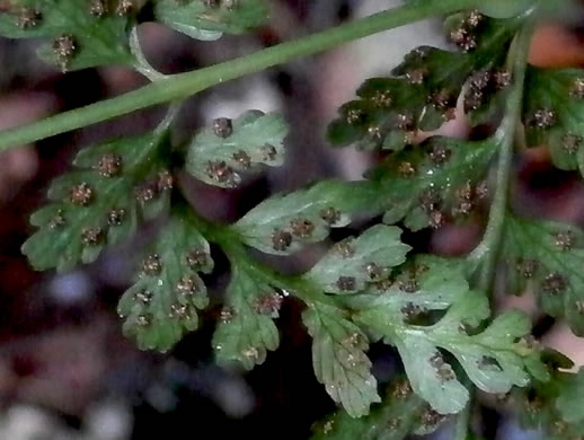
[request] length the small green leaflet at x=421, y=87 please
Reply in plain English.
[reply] Taking its longest dimension, the small green leaflet at x=421, y=87 measures about 1.4 cm.
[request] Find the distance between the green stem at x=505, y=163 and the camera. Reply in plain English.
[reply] The photo places the green stem at x=505, y=163 at a depth of 10.0 cm.
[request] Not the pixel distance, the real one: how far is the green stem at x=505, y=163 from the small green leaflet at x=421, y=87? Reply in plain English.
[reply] The vector from the green stem at x=505, y=163 to the small green leaflet at x=421, y=87 has a length of 0.8 cm.
